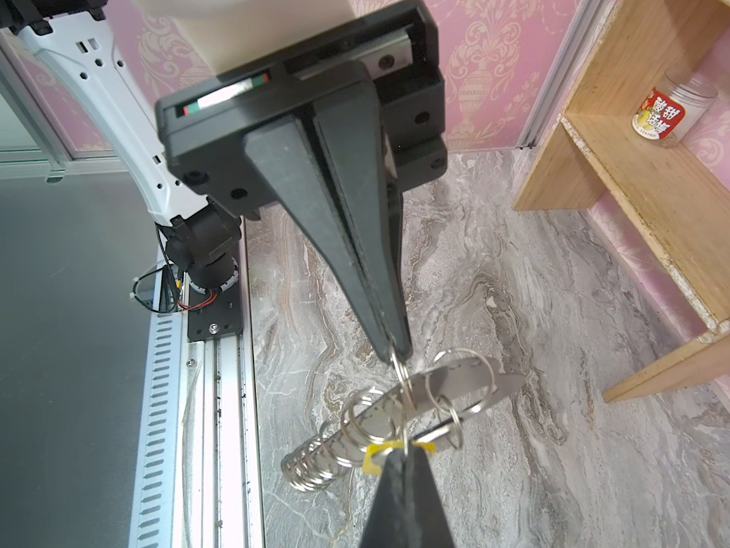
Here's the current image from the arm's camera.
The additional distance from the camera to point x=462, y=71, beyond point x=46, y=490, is 32 cm.
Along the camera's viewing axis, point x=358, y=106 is 11 cm out.
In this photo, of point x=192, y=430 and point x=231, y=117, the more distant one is point x=192, y=430.
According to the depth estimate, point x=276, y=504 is 43 cm from the camera.
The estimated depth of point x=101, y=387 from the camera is 49 cm.
